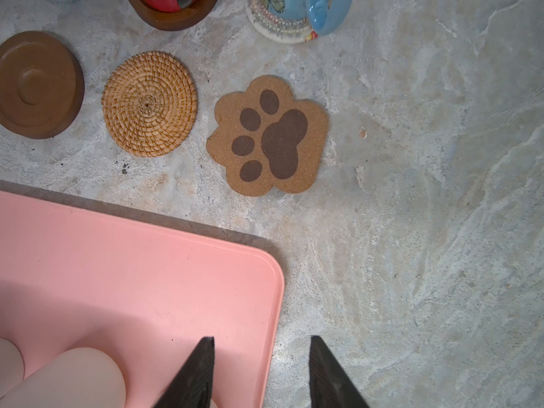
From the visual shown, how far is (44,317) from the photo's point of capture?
0.781 feet

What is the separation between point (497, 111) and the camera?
25.1 centimetres

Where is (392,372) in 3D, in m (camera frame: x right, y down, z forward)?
(0.123, 0.163, 0.235)

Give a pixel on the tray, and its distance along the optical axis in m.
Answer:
(83,264), 0.241 m

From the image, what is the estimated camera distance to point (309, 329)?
237 mm

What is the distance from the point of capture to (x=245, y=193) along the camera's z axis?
24.3 centimetres

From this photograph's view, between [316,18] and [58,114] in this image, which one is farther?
[58,114]

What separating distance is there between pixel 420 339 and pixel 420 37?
0.289 meters

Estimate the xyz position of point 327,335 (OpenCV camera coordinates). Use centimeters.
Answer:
(5.7, 13.0, 23.7)

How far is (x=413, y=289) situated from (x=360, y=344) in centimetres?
7.6

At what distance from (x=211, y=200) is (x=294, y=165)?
0.313 feet

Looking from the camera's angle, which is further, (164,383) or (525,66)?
(525,66)

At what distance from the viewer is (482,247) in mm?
243

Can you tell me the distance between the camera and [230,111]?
248 mm

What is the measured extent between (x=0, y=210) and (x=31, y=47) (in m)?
0.177

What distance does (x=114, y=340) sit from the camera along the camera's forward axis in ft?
0.774

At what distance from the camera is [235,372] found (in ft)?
0.762
